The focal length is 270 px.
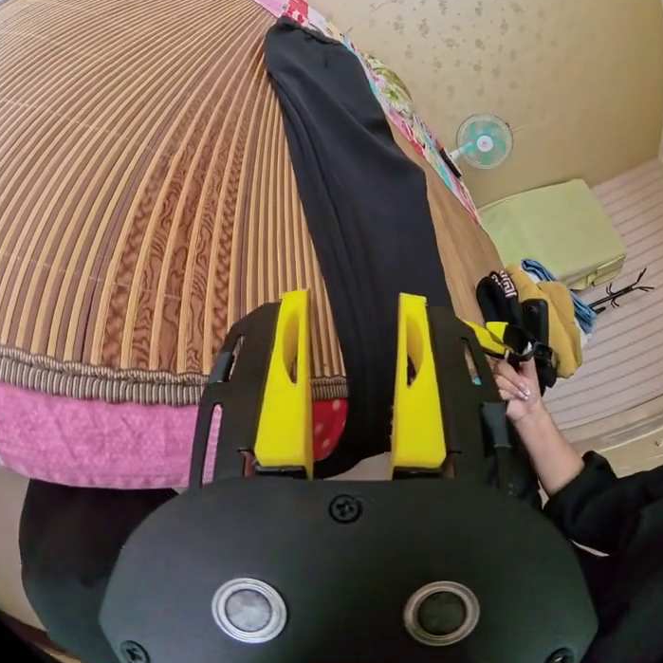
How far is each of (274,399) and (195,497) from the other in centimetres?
3.6

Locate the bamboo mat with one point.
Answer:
(88, 168)

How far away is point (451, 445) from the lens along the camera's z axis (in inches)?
2.55

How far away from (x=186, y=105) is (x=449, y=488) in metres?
0.238

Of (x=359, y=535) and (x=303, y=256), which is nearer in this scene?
(x=359, y=535)

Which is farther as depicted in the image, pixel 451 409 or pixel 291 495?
pixel 451 409

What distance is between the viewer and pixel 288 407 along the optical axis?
0.252 feet

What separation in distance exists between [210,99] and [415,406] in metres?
0.238

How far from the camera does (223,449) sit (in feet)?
0.222

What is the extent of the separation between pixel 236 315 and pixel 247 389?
5.2cm

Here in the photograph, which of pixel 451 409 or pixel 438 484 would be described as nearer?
pixel 438 484

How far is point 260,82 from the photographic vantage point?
0.192m

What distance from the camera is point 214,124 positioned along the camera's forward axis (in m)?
0.141

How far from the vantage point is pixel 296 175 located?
7.27 inches

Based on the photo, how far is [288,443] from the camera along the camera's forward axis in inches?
2.72

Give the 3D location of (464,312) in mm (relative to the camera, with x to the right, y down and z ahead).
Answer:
(222, -28, 411)

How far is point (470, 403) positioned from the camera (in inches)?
2.87

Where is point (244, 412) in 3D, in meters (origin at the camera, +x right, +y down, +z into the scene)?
(-0.026, 0.024, 0.076)
